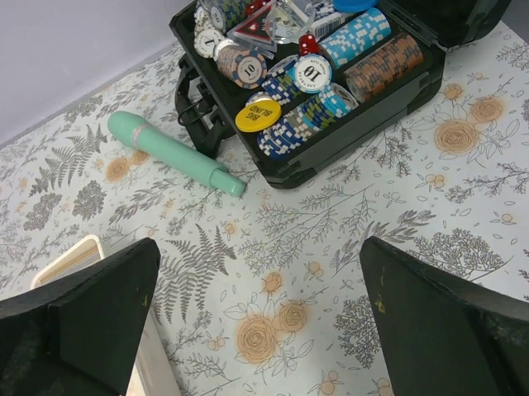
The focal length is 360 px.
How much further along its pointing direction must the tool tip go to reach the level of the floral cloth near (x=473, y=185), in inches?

5.6 inches in the pointing direction.

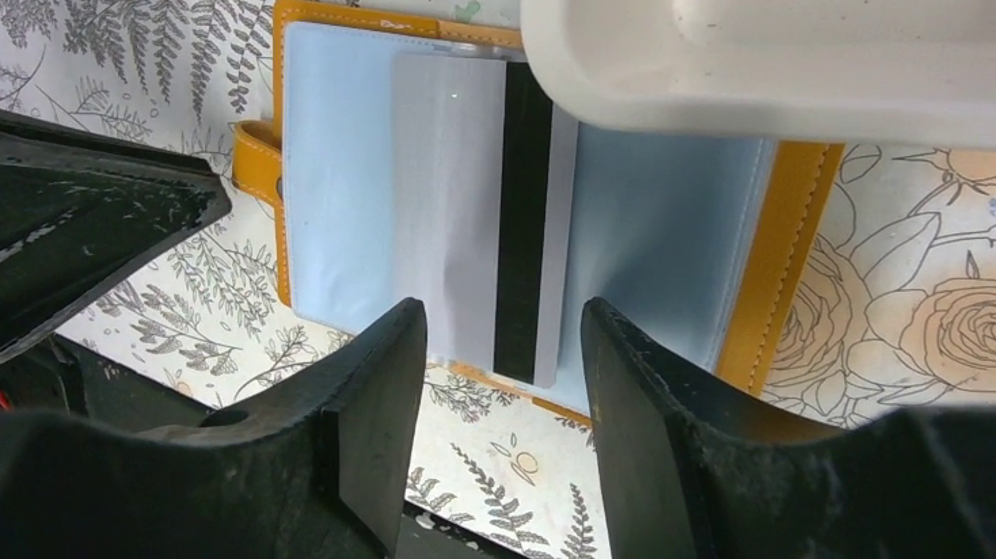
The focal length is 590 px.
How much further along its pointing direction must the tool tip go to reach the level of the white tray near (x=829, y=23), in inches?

1.0 inches in the pointing direction.

